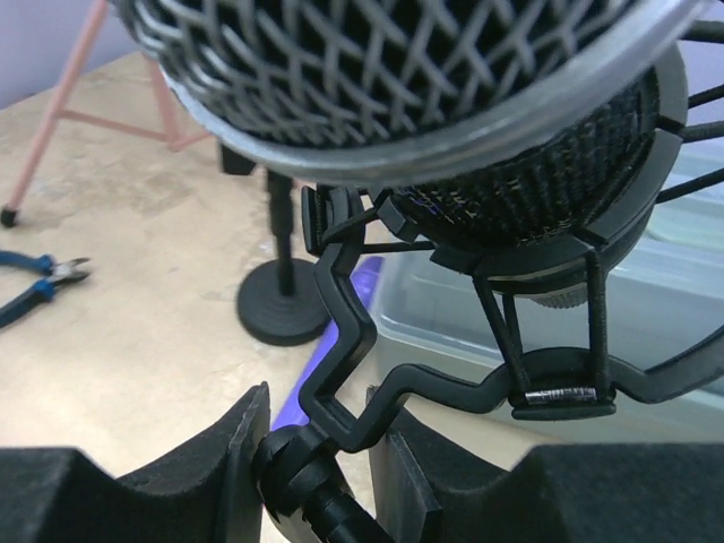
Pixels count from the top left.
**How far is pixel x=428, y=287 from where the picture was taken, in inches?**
13.6 inches

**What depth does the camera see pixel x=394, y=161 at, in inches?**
2.4 inches

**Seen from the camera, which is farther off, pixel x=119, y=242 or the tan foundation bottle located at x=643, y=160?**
not found

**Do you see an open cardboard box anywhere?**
nope

